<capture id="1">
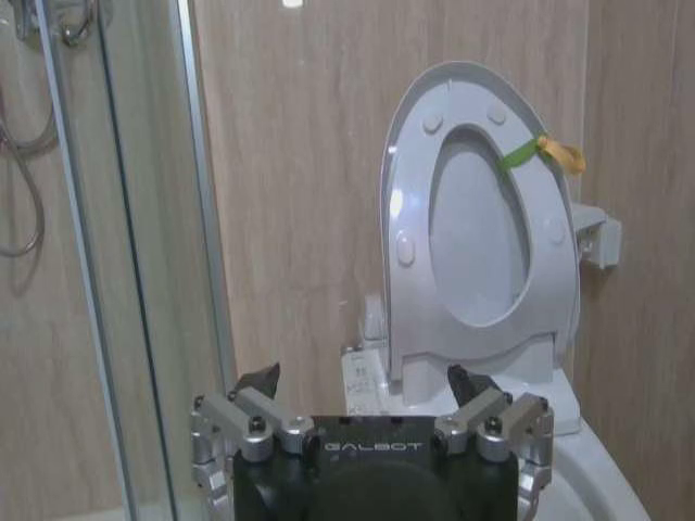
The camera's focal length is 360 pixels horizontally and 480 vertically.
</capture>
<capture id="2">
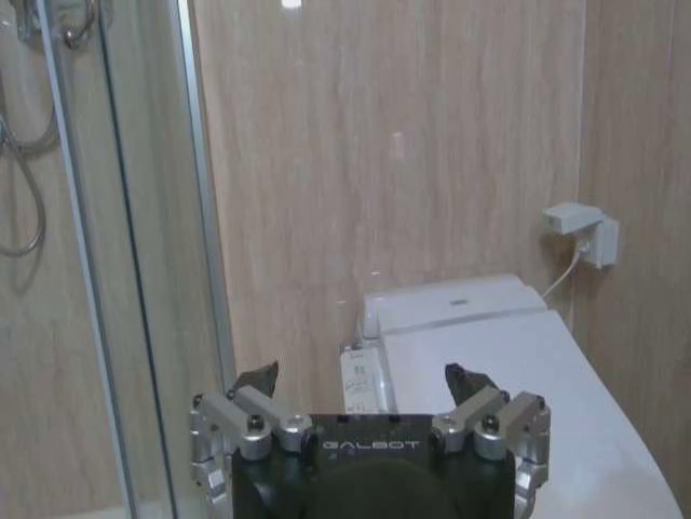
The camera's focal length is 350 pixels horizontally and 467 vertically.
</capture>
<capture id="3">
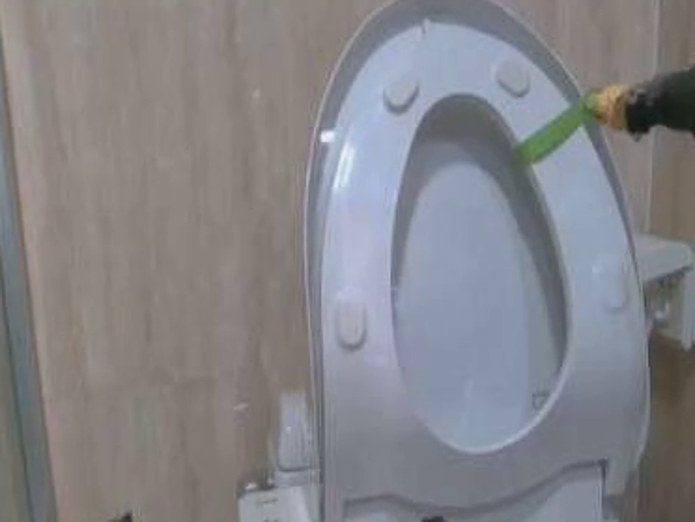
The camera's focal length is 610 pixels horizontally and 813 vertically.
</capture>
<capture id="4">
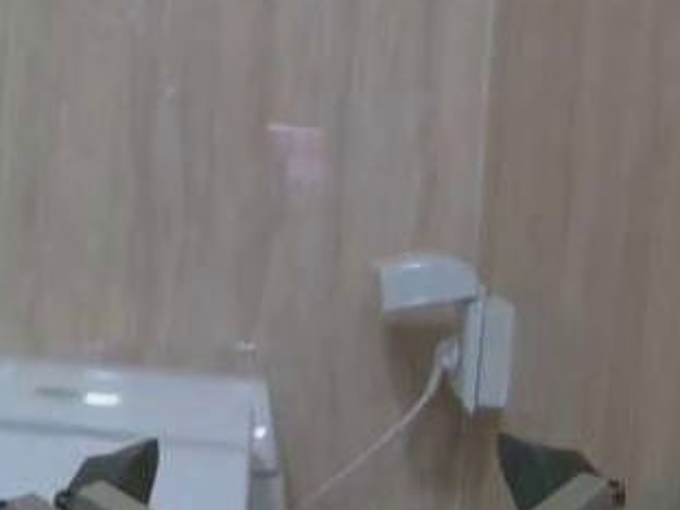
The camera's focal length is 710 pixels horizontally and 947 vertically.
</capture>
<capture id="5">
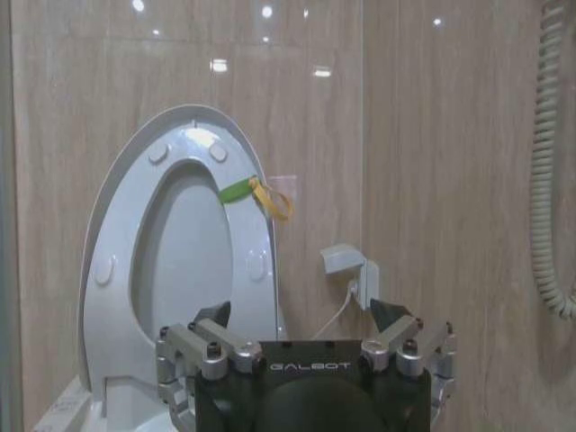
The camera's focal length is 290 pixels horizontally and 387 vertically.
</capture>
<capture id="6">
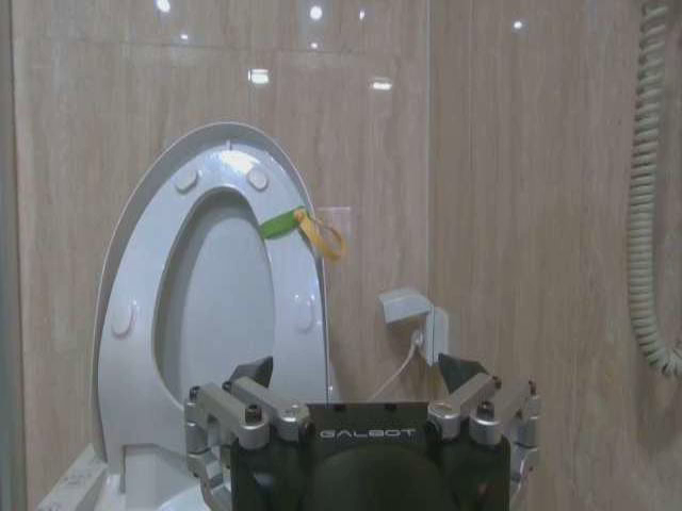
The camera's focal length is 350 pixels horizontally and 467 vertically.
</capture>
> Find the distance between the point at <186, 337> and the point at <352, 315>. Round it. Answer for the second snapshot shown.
Around 46 centimetres.
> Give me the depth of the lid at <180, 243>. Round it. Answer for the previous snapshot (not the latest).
Around 64 centimetres.
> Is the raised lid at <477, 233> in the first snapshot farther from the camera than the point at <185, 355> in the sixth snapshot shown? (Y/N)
Y.
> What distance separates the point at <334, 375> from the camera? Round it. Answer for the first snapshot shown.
Around 106 centimetres.
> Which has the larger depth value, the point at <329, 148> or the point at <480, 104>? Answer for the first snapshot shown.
The point at <329, 148>.
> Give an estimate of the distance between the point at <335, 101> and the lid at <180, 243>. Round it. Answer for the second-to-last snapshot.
Around 59 centimetres.
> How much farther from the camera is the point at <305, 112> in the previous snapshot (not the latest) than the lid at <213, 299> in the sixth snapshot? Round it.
30 centimetres.
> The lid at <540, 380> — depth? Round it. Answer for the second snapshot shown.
Around 65 centimetres.
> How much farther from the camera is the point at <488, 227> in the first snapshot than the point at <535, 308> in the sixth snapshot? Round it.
24 centimetres.
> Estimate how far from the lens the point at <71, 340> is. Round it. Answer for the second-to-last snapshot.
Around 88 centimetres.
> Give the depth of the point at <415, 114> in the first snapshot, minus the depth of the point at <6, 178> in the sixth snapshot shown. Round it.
-14 centimetres.
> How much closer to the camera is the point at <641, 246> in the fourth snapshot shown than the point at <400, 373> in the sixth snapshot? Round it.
39 centimetres.
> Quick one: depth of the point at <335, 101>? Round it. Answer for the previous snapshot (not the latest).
Around 94 centimetres.
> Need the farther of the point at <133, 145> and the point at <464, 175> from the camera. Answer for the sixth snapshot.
The point at <133, 145>.
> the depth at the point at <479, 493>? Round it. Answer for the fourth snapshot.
Around 94 centimetres.
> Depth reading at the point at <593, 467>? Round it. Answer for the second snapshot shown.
Around 53 centimetres.
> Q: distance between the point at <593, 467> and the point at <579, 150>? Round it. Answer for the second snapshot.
Around 78 centimetres.
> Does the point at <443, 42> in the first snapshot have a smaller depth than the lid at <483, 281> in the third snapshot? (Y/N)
N.
